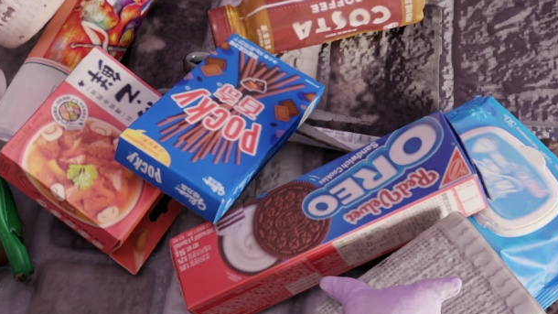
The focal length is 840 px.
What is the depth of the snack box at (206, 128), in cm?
60.4
